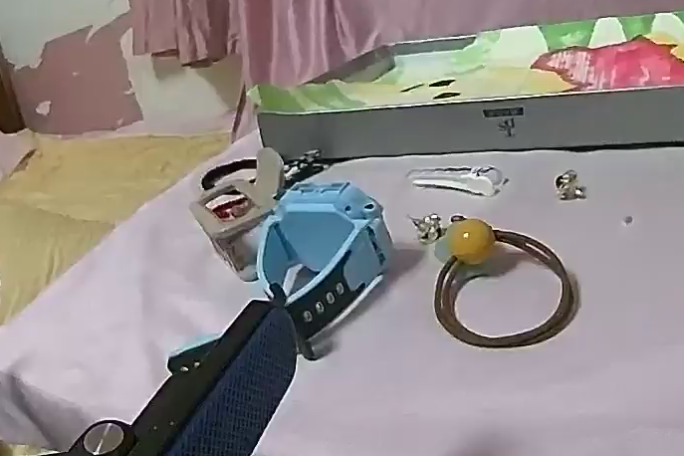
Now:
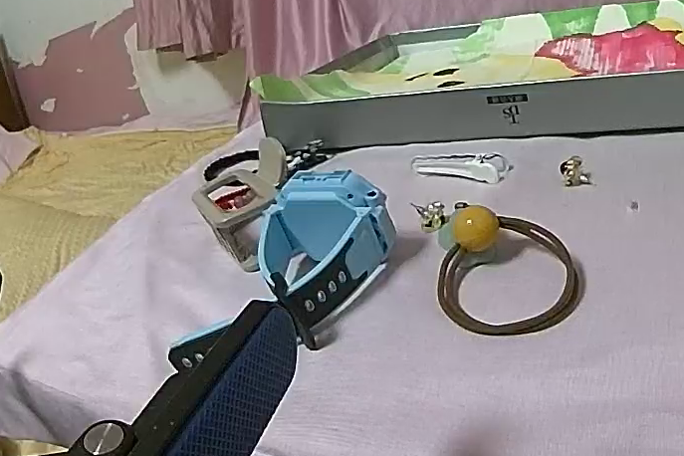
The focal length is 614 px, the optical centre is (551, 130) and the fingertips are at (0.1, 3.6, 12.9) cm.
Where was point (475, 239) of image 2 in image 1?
[471, 252]
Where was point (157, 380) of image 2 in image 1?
[155, 384]
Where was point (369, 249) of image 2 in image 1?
[367, 261]
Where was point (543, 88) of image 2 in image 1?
[539, 101]
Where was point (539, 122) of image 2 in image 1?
[534, 136]
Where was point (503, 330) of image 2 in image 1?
[498, 342]
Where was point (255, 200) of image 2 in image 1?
[252, 210]
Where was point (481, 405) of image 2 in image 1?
[475, 416]
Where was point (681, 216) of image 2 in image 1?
[674, 231]
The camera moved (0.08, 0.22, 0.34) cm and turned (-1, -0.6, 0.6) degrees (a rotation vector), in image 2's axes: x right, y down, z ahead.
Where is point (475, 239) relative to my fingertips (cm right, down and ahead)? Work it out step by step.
Same point in image 1: (471, 252)
Lens distortion: small
Without the rotation = (471, 252) rotated by (1, 0.6, -0.6) degrees = (479, 242)
Parallax in x = 479 - 475 = 4 px, too small to triangulate
Depth ~ 23.3 cm
Right of the camera = (x - centre x) * depth / focal length = (475 - 551) * 23.3 / 614 = -2.9 cm
Down from the camera = (y - centre y) * depth / focal length = (239 - 130) * 23.3 / 614 = 4.1 cm
Offset = (right, down, depth) - fingertips = (-2.9, 4.1, 23.3) - (0.1, 3.6, 12.9) = (-3.0, 0.5, 10.4) cm
Is that point where the fingertips would close? no
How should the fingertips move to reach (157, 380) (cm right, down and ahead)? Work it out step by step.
Same point in image 1: (155, 384)
Lens distortion: too large to triangulate
Depth ~ 17.5 cm
Right of the camera ~ -14.3 cm
Down from the camera ~ 9.1 cm
Offset = (right, down, depth) - fingertips = (-14.3, 9.1, 17.5) - (0.1, 3.6, 12.9) = (-14.4, 5.5, 4.6) cm
Is that point where the fingertips would close? no
